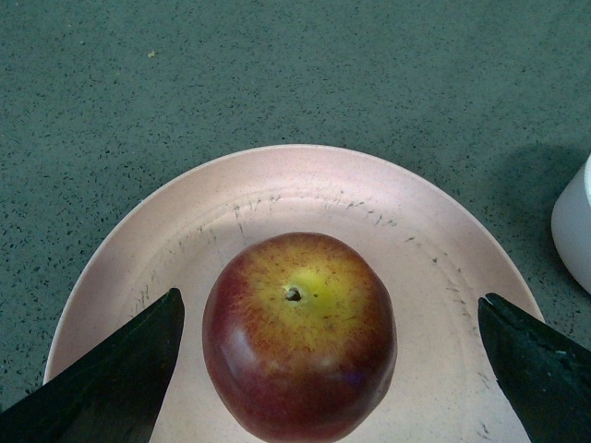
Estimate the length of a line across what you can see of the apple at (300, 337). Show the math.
Real span ≈ 6.6 cm
Endpoints: (202, 337), (395, 337)
Span in pixels = 395 − 202 = 193 px
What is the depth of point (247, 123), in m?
0.261
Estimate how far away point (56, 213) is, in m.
0.213
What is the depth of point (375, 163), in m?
0.215
